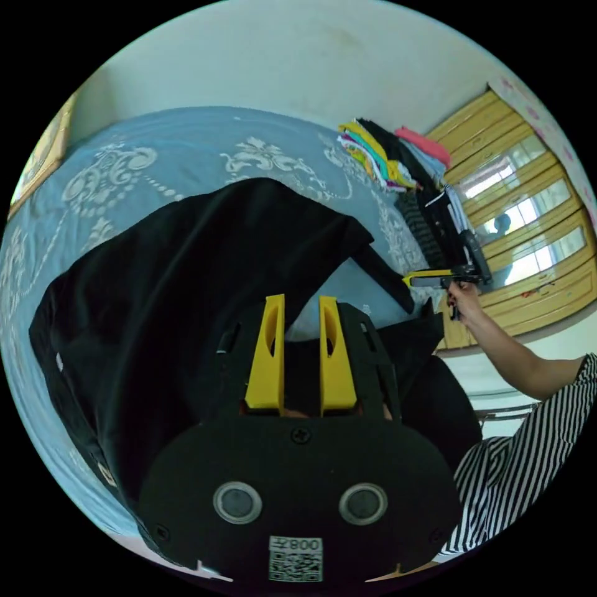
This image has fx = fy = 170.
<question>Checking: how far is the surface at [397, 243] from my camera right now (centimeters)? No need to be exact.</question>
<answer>43 cm</answer>
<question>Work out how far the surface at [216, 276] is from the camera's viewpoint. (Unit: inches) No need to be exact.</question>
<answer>7 in</answer>
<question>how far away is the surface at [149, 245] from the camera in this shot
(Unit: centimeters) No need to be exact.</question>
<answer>15 cm</answer>
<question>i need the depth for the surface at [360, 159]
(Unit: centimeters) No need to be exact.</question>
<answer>51 cm</answer>
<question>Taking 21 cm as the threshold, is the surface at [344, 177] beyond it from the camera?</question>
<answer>yes</answer>
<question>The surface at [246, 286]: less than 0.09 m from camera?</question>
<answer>no</answer>
